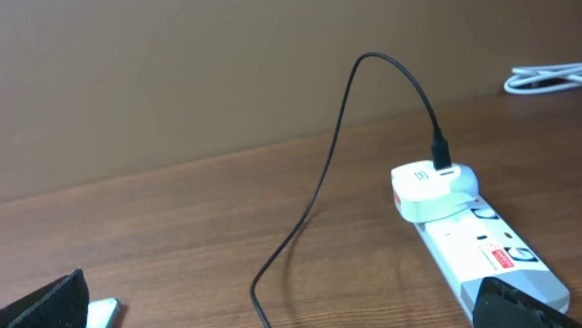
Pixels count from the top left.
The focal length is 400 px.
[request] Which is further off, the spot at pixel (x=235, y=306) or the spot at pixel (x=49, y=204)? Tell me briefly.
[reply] The spot at pixel (x=49, y=204) is farther.
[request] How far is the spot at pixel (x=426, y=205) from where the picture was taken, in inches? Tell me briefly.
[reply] Maybe 13.5 inches.
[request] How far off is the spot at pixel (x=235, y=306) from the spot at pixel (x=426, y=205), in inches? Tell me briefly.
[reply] I'd say 7.3 inches.
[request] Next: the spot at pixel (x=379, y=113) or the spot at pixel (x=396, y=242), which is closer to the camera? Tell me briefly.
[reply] Going with the spot at pixel (x=396, y=242).
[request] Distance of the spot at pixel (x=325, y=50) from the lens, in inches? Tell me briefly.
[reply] That's 22.5 inches.
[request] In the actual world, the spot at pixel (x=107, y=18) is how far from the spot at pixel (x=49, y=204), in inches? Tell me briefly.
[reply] 12.2 inches
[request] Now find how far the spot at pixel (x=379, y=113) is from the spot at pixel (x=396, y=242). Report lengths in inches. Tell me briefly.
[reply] 11.3 inches
